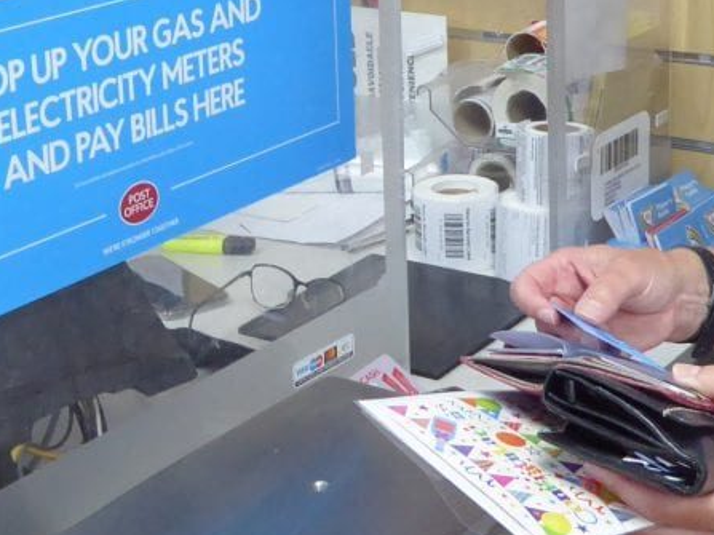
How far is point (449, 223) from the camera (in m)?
2.131
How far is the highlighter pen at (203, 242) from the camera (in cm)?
159.3
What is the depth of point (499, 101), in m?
2.232
